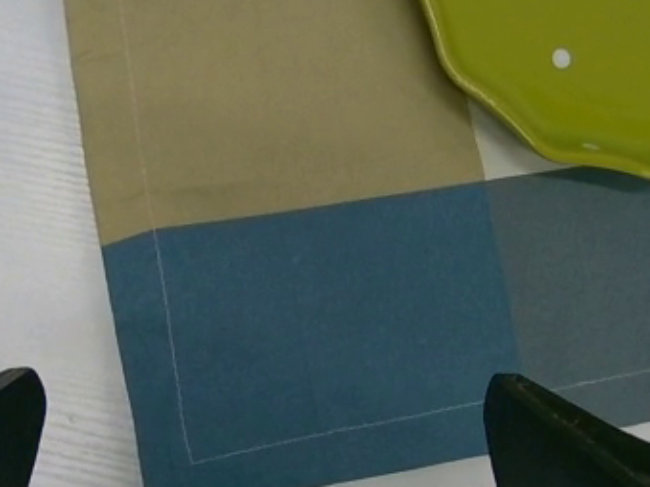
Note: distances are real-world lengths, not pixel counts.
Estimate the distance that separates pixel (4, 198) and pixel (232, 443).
128 millimeters or so.

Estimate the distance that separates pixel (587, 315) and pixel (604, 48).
109 millimeters or so.

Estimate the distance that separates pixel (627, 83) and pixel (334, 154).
125 millimeters or so.

